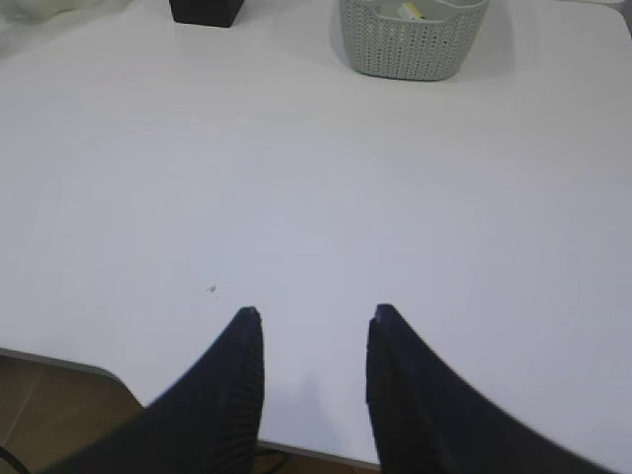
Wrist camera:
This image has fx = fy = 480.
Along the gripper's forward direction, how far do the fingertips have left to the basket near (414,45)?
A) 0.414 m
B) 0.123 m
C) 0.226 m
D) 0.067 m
A
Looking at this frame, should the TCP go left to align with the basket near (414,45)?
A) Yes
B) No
B
